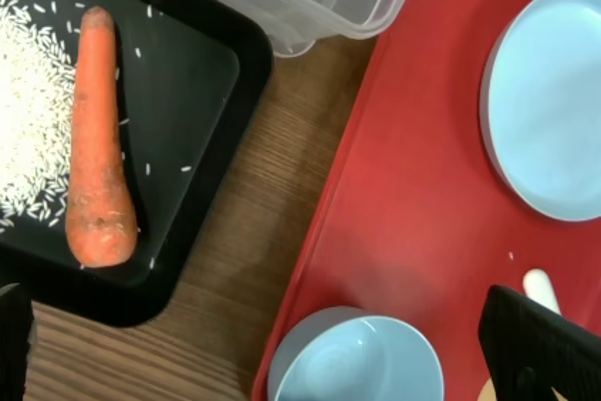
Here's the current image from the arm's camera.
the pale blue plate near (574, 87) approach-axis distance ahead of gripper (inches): 11
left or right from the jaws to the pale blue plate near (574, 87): right
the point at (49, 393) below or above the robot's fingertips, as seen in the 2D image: below
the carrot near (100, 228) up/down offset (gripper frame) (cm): down 7
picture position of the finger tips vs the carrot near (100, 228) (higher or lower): lower
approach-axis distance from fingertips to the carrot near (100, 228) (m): 0.13
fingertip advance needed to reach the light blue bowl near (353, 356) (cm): 16
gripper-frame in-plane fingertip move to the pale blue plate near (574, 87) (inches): right 10; down 2
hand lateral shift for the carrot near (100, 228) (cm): left 9
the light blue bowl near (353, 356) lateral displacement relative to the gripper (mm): right 66
